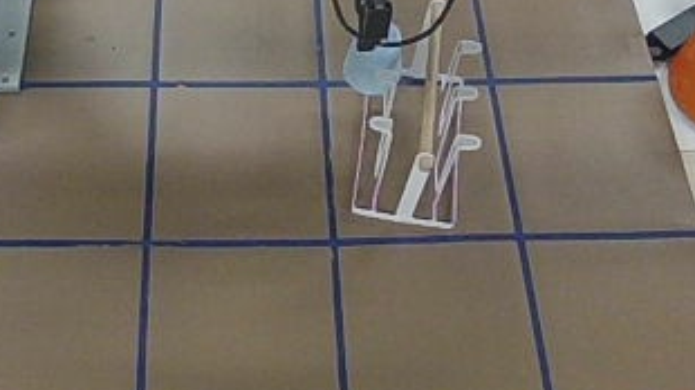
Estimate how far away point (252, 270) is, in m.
1.044
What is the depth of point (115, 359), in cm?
98.9
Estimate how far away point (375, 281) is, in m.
1.034
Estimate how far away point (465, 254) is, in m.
1.050
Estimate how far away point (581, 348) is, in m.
0.990
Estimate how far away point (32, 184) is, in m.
1.105
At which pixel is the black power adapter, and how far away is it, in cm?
(658, 43), 126.0 cm
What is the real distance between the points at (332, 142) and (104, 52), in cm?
35.8
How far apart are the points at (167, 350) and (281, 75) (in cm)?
41.9
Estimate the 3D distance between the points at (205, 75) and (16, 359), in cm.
45.9
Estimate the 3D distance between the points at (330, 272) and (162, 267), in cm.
21.2
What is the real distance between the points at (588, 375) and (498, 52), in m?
0.460
